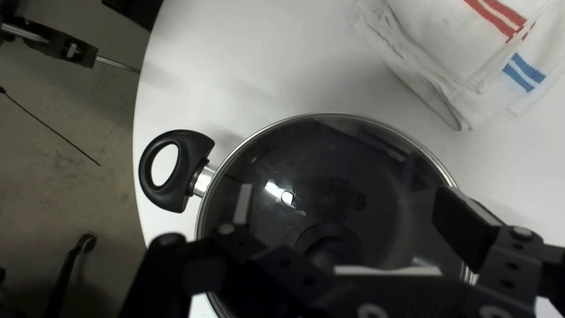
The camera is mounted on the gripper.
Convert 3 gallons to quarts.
3 gallons is 12 quarts.
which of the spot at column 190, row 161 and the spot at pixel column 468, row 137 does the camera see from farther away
spot at pixel column 468, row 137
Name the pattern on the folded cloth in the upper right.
red and blue stripes on white
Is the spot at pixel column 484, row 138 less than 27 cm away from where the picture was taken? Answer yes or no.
no
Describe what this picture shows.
A black robot gripper is over a pot with a dark glass lid on a white table, with a folded white cloth with red and blue stripes nearby.
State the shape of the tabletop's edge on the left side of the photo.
curved, like part of a circle
